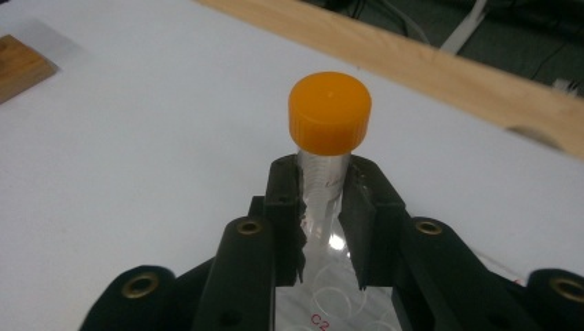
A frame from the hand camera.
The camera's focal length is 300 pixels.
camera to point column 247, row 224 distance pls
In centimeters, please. ~7.3 centimeters
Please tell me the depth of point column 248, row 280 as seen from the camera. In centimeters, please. ~5.6 centimeters
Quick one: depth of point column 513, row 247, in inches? ~6.9 inches
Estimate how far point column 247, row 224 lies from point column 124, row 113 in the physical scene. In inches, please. ~8.7 inches
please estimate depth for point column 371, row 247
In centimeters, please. ~7.8 centimeters
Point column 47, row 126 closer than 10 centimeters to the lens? No
